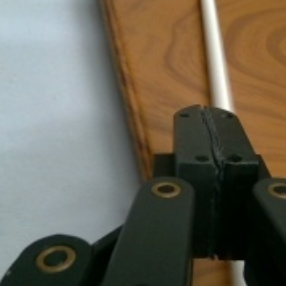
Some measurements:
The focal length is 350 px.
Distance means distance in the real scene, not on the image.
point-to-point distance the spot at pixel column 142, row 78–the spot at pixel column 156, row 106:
12 mm
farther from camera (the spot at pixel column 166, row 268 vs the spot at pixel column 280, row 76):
The spot at pixel column 280, row 76
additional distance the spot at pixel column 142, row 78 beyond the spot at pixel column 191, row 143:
39 mm
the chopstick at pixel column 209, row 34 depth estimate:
142 mm
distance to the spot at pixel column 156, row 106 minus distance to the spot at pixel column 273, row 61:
-32 mm
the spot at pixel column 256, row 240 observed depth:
74 mm
